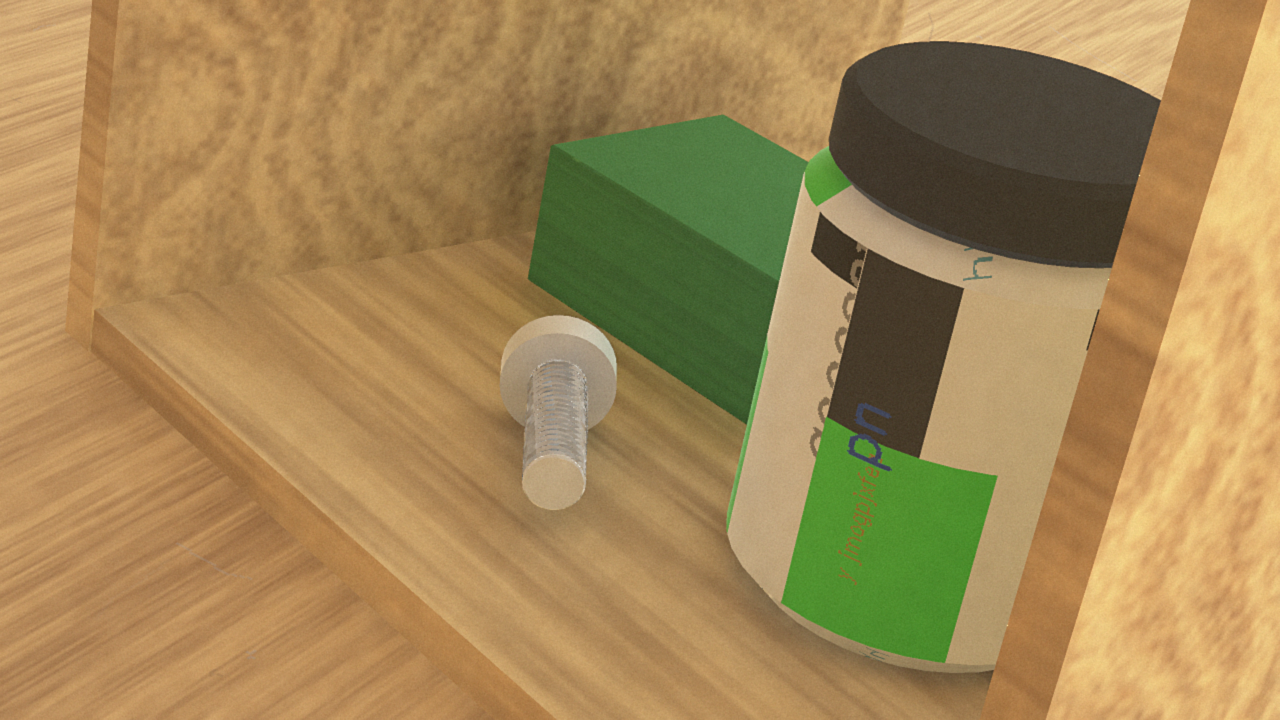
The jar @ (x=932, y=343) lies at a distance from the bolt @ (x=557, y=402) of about 9 centimetres.
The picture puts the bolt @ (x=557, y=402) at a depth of 46 centimetres.
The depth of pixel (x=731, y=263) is 50 centimetres.
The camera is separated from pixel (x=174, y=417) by 48 centimetres.
